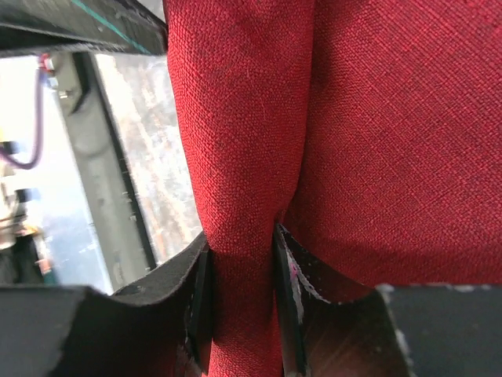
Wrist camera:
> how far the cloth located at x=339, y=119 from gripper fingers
2.7 inches
